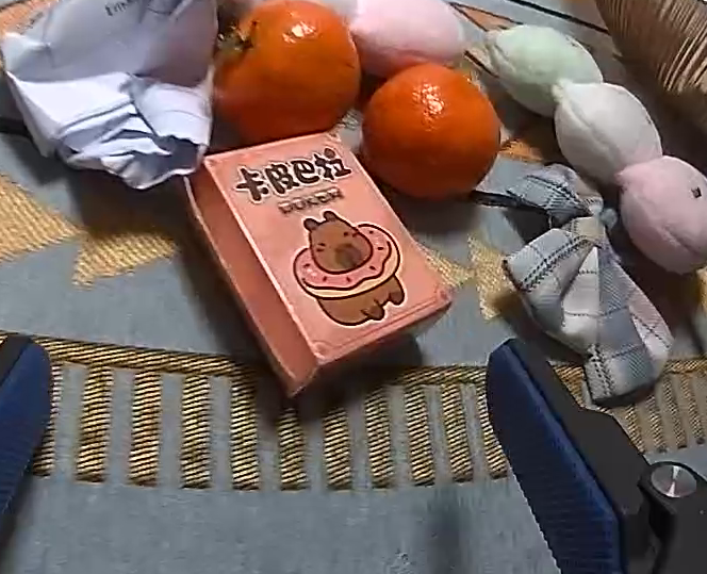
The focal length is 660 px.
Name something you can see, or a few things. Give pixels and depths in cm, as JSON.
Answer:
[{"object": "cartoon capybara", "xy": [321, 263], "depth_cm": 14.1}, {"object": "checked grey fabric bow", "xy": [587, 290], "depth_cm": 18.2}]

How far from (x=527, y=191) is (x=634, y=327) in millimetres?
54

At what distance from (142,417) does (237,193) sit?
0.175 ft

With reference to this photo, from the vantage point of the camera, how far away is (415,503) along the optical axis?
0.475 feet

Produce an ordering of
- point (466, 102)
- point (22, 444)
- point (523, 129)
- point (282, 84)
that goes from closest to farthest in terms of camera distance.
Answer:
point (22, 444), point (282, 84), point (466, 102), point (523, 129)

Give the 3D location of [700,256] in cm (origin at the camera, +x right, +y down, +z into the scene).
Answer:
(11.1, -0.5, 18.9)

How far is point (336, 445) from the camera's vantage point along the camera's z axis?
14.4 centimetres

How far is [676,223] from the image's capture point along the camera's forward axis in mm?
183

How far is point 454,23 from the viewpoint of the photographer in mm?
195

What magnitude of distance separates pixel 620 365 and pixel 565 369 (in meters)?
0.016

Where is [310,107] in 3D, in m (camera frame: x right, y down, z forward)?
(-0.010, -0.045, 0.158)

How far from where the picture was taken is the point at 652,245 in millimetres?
190

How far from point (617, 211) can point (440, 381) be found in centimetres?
8.9

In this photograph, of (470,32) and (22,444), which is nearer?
(22,444)

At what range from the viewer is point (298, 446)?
140 millimetres

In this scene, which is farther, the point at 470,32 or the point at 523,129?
the point at 470,32

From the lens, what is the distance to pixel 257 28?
15.3 cm

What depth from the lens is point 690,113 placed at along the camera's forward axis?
9.76 inches
